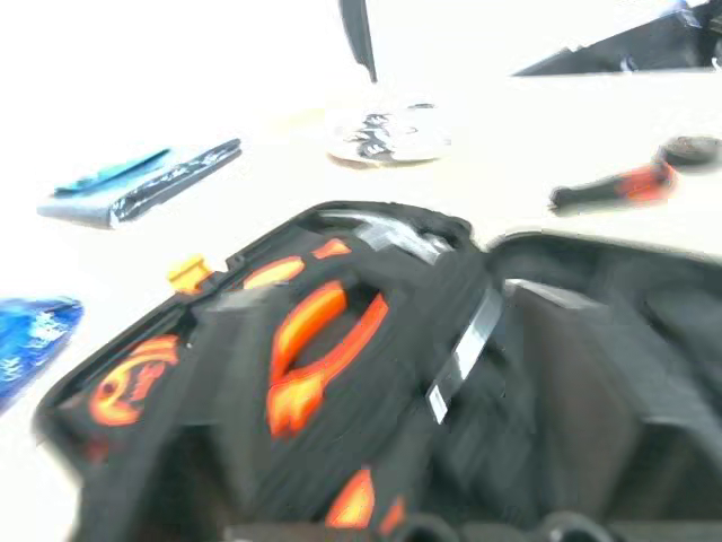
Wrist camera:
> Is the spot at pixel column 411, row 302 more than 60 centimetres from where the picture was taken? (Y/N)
N
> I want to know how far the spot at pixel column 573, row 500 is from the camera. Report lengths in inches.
3.0 inches
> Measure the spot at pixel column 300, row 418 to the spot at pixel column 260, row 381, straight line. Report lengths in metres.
0.108 metres
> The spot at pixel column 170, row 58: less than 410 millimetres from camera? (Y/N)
N
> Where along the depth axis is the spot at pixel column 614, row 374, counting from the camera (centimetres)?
7.1 centimetres
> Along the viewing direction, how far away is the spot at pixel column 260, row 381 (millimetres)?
81 millimetres
